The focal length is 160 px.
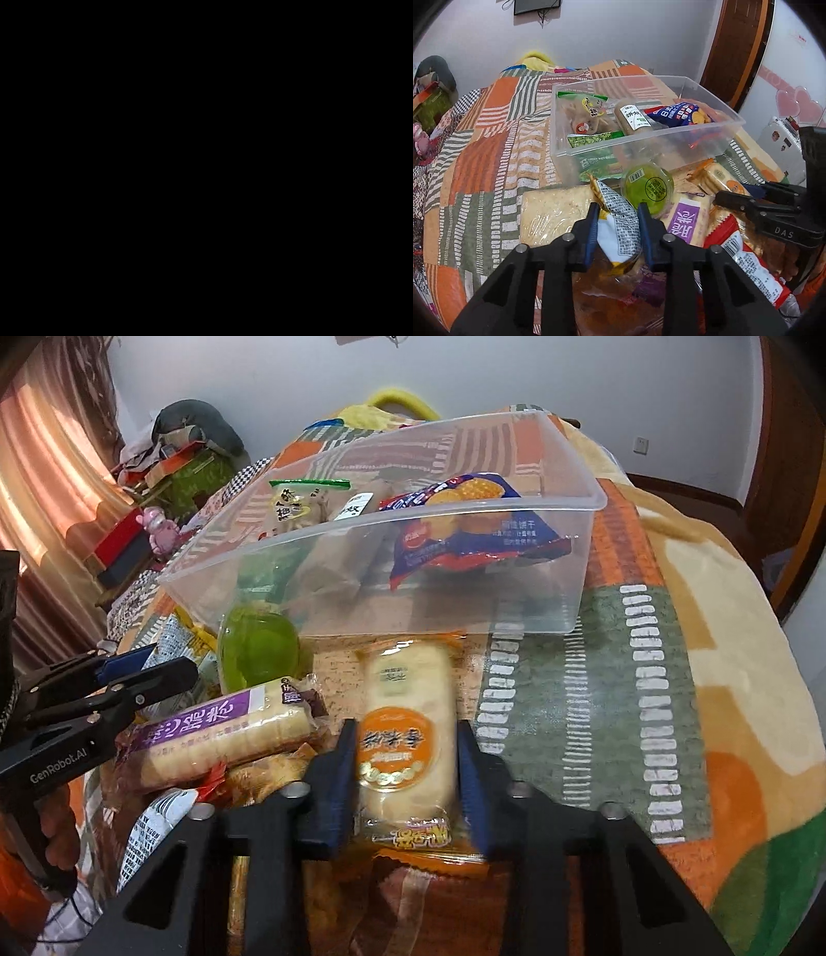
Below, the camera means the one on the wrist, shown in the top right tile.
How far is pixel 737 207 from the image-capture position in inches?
4.87

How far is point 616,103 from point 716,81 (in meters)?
2.07

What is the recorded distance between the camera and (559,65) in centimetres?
117.5

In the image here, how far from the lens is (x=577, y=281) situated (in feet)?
0.27

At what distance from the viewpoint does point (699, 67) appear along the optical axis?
67.97 inches

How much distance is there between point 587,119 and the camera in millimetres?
197

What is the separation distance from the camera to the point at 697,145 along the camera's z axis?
0.571 feet

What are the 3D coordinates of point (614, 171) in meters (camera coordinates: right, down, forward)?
(-0.005, 0.004, 0.158)

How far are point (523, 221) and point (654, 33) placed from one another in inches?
73.75

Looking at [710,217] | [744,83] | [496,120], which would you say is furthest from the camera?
[744,83]

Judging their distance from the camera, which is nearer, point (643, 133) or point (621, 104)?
point (643, 133)

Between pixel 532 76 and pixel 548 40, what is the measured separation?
889 millimetres

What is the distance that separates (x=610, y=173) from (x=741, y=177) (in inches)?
7.93

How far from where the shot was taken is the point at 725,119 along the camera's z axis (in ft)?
0.67

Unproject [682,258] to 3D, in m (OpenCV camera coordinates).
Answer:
(0.029, 0.042, 0.060)

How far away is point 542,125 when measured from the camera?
9.75 inches

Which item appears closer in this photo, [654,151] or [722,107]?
[654,151]

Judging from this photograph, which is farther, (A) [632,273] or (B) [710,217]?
(B) [710,217]

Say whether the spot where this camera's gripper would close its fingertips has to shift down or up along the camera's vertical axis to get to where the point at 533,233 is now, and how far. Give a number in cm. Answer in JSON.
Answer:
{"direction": "down", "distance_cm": 2.1}

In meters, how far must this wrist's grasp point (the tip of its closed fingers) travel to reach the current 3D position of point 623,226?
0.03

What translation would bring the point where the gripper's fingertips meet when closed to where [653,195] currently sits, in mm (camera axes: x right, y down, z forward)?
(30, -10, 8)

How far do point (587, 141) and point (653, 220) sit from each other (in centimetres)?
12.7

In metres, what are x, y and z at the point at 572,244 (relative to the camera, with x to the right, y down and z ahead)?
(-0.024, 0.039, 0.072)

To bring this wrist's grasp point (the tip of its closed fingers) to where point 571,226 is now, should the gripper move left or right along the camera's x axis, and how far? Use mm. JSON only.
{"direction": "left", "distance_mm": 38}

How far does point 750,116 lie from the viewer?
2.874 ft

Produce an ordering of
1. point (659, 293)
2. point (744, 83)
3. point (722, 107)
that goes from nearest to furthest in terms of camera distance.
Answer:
point (659, 293) → point (722, 107) → point (744, 83)

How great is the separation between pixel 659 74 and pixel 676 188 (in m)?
1.94
